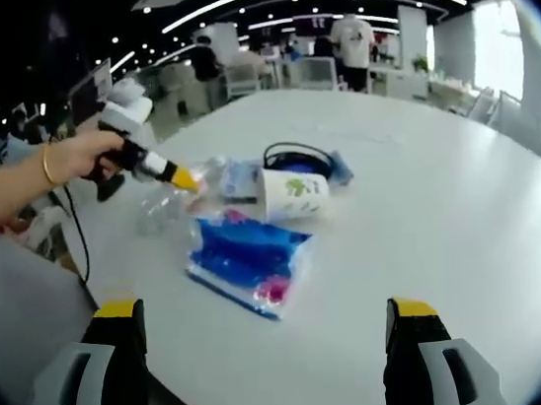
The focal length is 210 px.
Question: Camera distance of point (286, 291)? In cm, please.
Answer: About 19.5 cm.

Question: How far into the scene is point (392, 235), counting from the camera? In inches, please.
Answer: About 9.2 in.

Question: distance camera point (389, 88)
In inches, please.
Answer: About 88.0 in.

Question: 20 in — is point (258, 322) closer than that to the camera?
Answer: Yes.

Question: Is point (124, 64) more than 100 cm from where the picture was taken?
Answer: Yes.

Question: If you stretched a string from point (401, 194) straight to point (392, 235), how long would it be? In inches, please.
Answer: About 3.7 in.

